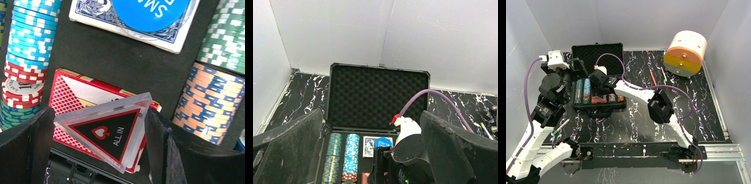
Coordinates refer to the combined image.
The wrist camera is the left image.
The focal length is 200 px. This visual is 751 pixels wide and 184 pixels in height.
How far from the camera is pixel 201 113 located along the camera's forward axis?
0.145 meters

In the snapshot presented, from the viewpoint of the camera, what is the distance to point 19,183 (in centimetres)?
8.4

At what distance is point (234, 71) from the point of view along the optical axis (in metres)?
0.140

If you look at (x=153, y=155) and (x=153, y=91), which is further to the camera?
(x=153, y=91)

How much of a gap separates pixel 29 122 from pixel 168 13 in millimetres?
105

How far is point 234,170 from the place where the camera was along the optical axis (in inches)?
1.89

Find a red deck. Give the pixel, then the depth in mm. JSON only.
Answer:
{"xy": [76, 93], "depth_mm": 168}

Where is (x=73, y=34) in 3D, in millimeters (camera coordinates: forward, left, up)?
(166, 41, 47)

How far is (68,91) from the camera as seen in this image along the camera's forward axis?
0.169 metres

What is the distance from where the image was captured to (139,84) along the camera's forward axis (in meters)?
0.164

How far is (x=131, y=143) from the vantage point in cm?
15.6

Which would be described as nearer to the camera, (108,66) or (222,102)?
(222,102)

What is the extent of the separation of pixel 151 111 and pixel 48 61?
10.3cm

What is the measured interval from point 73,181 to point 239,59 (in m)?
0.236

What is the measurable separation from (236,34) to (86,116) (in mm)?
110

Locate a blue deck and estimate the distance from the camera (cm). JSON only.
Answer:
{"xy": [89, 1], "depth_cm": 15.2}

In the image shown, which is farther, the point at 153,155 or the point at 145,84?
the point at 145,84

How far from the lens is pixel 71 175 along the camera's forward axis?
23.2 cm

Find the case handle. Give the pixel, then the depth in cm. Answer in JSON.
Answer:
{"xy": [82, 180], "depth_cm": 23.1}

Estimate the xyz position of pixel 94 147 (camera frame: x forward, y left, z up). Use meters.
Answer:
(0.155, 0.022, -0.042)
